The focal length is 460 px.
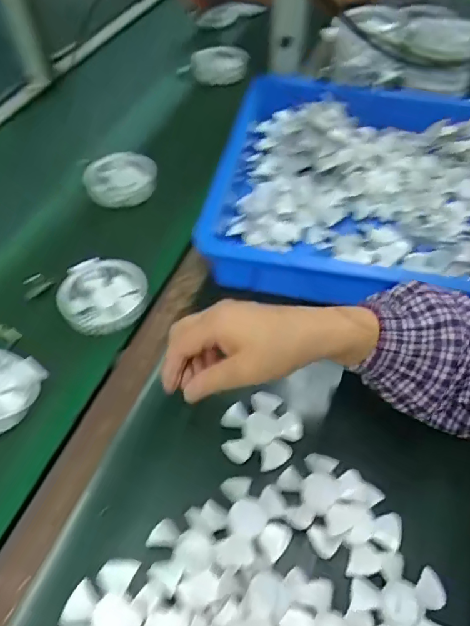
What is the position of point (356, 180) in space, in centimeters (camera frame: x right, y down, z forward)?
(16.4, -17.9, 62.1)

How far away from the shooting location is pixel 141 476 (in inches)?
15.77

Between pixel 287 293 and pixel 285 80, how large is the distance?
35.5 centimetres

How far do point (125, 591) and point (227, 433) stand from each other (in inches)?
5.87

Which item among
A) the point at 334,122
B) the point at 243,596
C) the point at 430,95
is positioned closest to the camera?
the point at 243,596

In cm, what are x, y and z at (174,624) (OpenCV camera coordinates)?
(-4.2, 21.7, 32.1)

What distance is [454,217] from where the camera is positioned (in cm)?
62.1

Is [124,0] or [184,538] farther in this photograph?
[124,0]

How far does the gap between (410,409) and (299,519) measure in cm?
12.9

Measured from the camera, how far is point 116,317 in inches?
19.77

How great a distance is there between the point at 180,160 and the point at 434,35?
0.501 meters

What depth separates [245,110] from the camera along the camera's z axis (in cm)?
70.4

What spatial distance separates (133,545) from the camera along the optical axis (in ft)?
1.216

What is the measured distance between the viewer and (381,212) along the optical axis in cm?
60.7

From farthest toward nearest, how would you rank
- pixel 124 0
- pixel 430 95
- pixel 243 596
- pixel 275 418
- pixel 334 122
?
pixel 124 0 > pixel 430 95 > pixel 334 122 > pixel 275 418 > pixel 243 596

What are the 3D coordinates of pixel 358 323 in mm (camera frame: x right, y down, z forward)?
(94, 8, 351)

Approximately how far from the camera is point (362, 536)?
0.374 m

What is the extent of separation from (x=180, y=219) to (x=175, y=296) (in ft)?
1.626

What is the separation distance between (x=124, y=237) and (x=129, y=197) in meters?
0.370

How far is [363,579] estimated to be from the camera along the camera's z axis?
0.359 meters

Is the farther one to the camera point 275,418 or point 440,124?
point 440,124

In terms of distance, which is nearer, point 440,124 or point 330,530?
point 330,530

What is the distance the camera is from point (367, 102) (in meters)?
0.682
